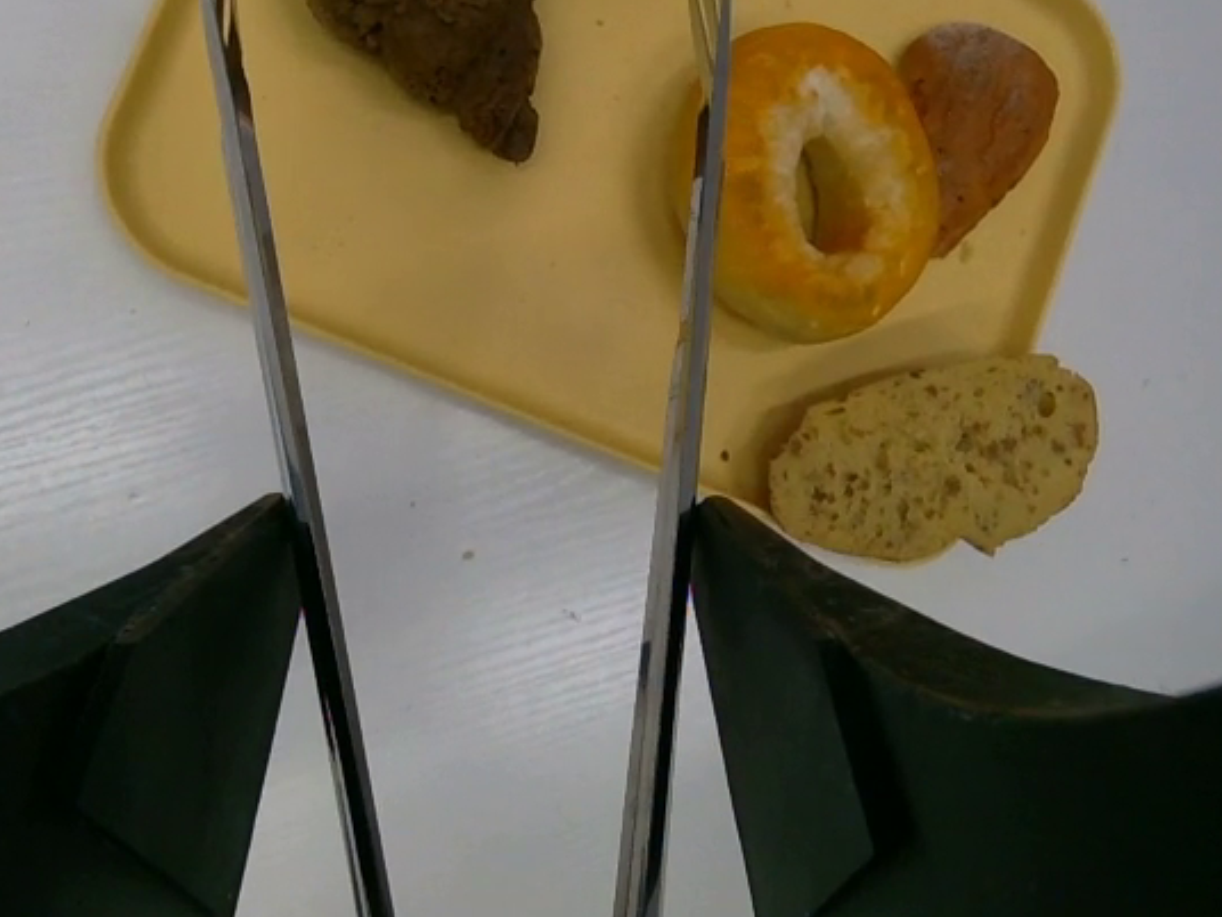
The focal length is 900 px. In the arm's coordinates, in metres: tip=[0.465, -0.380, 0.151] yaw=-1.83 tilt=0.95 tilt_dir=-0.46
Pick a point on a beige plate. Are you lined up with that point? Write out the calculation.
Beige plate: at (489, 277)
Going straight down, the gripper lands at: (399, 475)
Gap right in the picture: about 0.026 m
Gap up in the picture: about 0.061 m
Picture right, in the arm's axes = (cos(yaw), sin(yaw)) = (cos(-1.83), sin(-1.83)) = (-0.256, -0.967)
Picture up, in the arm's axes = (-sin(yaw), cos(yaw)) = (0.967, -0.256)
Move = gap right * picture right + gap up * picture up = 0.026 * (-0.256, -0.967) + 0.061 * (0.967, -0.256) = (0.052, -0.041) m
Goal = tip + move = (0.465, -0.380) + (0.052, -0.041) = (0.517, -0.421) m
Distance to move = sqrt(0.052^2 + (-0.041)^2) = 0.066 m
Lined up (within 0.02 m)? 0.066 >= 0.02, so no
